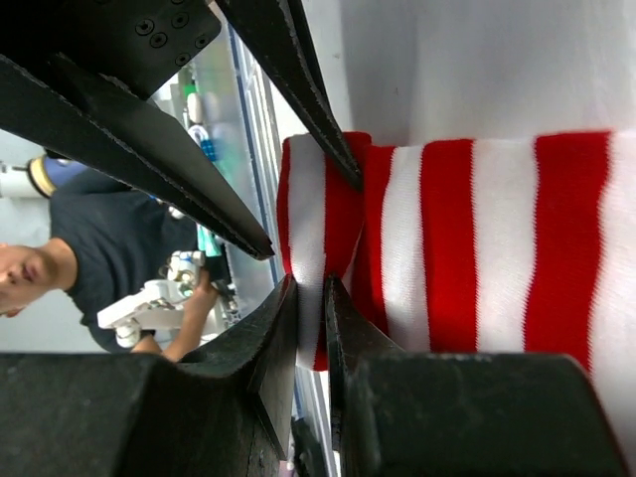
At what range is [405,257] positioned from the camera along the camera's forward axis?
109 millimetres

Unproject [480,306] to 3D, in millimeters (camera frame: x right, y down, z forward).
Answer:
(38, 17, 96)

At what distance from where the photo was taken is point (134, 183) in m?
0.11

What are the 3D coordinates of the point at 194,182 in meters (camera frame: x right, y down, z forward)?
(-0.040, -0.016, 0.118)

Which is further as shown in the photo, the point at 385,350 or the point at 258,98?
the point at 258,98

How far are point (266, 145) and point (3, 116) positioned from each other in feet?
0.72

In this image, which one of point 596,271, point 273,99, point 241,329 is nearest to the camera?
point 596,271

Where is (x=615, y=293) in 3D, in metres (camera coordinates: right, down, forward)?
(0.052, 0.010, 0.070)

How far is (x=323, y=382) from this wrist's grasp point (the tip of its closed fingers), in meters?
0.16

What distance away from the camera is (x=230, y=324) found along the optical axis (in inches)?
32.18

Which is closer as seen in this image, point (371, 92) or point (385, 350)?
point (385, 350)

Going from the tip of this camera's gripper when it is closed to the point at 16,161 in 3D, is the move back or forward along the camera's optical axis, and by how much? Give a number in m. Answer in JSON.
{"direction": "forward", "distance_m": 1.853}

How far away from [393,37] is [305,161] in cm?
4.8

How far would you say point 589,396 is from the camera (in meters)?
0.03

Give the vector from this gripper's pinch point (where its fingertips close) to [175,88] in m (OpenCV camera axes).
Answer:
(-0.360, -0.376, 0.791)

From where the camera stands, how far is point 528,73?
80mm

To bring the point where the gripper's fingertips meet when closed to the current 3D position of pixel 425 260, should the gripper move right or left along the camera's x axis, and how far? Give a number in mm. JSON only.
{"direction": "right", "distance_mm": 32}

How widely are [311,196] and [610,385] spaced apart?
94 millimetres

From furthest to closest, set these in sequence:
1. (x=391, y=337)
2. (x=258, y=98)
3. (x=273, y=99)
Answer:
(x=258, y=98) > (x=273, y=99) > (x=391, y=337)

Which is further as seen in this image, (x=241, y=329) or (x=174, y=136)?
(x=174, y=136)

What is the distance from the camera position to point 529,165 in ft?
0.26

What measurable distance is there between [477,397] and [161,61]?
150 millimetres

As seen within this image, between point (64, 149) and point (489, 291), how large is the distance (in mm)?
112

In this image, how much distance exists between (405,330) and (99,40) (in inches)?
5.01

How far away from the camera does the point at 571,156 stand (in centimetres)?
7.2

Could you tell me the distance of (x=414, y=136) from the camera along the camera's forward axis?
0.12 m

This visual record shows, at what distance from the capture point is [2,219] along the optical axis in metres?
2.12
